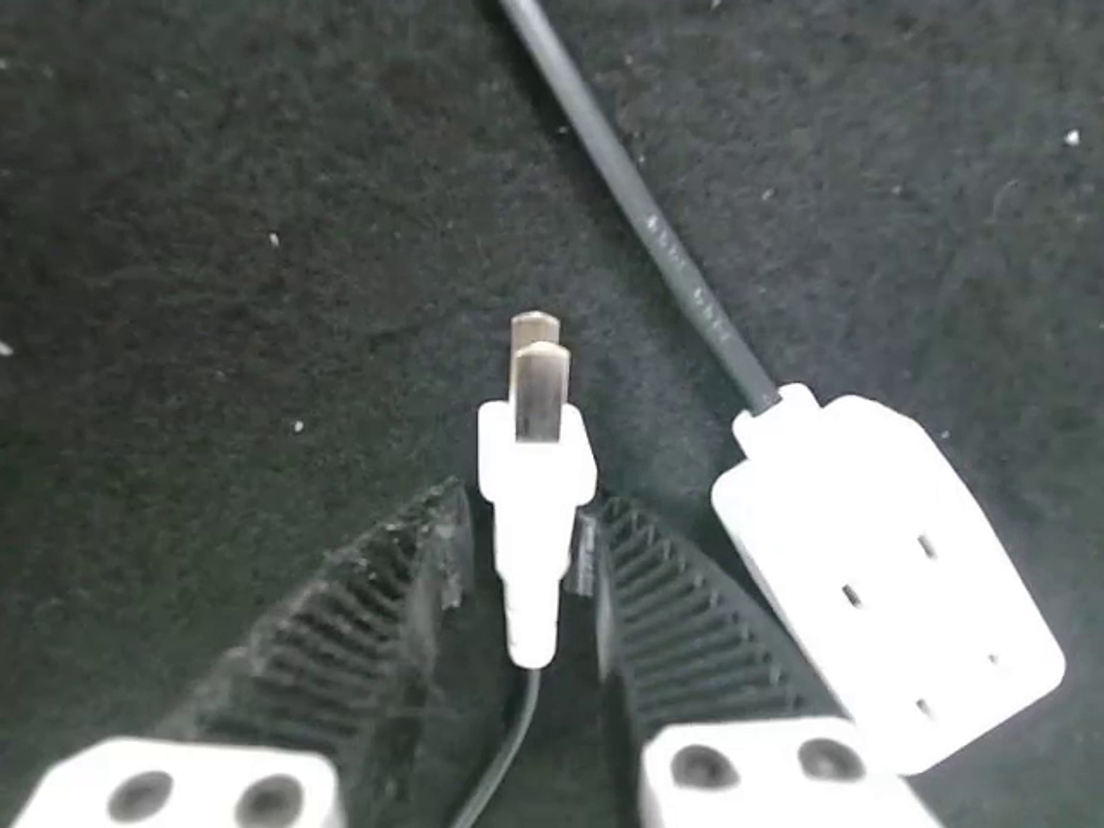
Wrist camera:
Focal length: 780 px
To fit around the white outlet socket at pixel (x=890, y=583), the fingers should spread 29mm.
